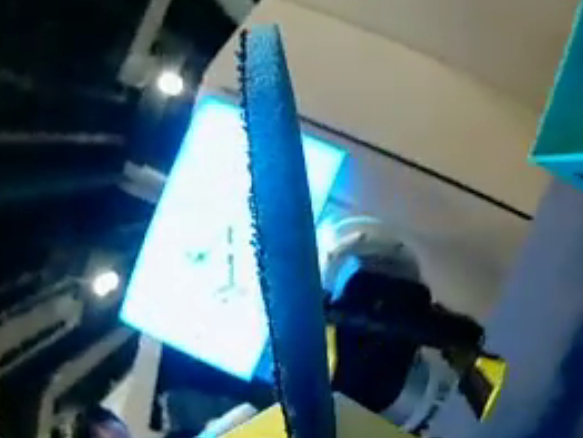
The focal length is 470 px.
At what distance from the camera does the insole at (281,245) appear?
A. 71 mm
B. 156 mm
A
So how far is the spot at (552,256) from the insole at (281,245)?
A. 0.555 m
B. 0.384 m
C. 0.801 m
C
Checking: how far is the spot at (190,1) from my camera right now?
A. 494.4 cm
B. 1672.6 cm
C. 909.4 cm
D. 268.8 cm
A
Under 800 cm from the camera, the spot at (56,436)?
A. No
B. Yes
B
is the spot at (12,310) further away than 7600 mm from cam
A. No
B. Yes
A
